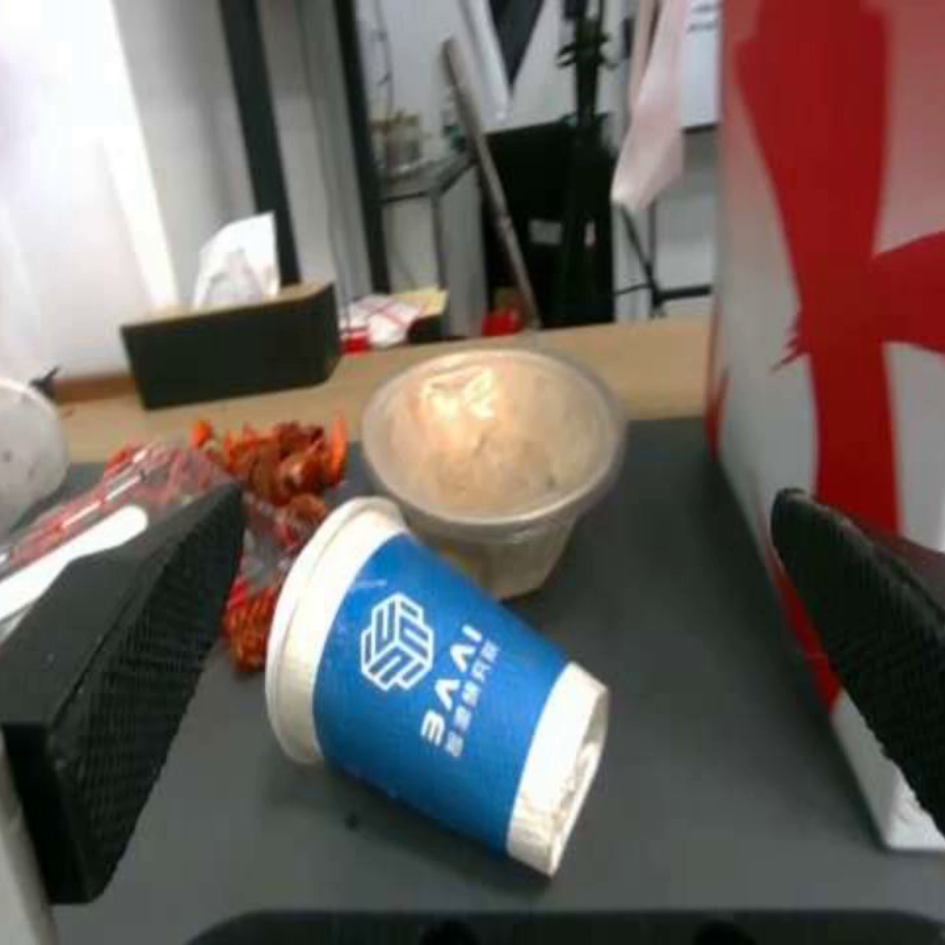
**Tell me how long the blue paper cup at [439, 683] is, end to end.**
~13.5 centimetres.

**What is the direct line distance between the blue paper cup at [439, 683] and the takeout bag at [911, 261]?**
~17.6 centimetres.

**What's the range from the camera to the takeout bag at [911, 261]?**
~17.4 centimetres.

